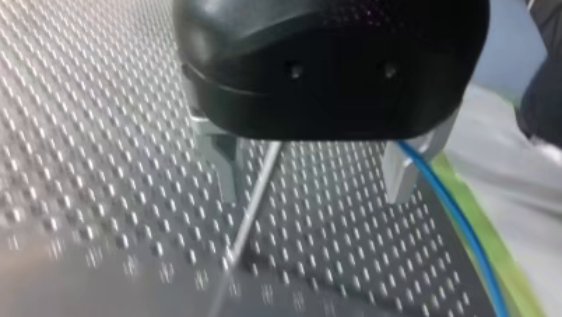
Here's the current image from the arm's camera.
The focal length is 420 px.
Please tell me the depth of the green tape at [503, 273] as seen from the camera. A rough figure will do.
roughly 35cm
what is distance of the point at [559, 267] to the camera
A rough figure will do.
roughly 39cm
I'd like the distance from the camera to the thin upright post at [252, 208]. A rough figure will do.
roughly 25cm
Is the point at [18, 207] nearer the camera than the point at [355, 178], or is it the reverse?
the point at [18, 207]
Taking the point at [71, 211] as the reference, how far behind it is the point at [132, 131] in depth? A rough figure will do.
roughly 9cm
